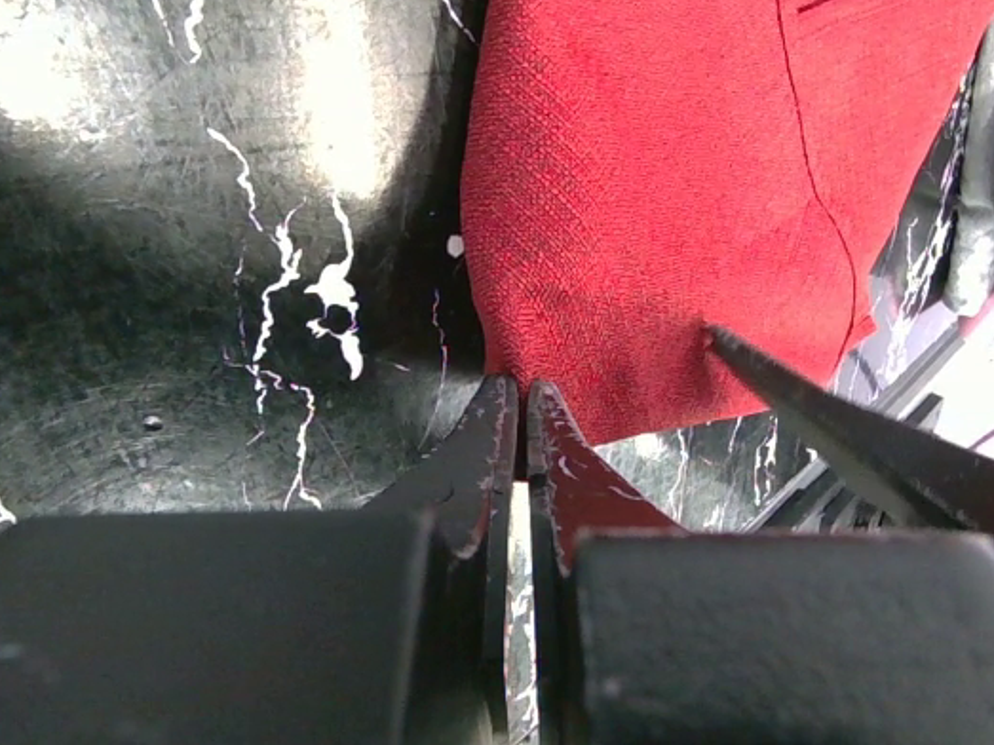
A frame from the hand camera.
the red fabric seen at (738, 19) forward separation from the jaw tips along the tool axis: 11.4 cm.
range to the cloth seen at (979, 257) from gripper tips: 41.3 cm.
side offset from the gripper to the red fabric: 5.8 cm right.
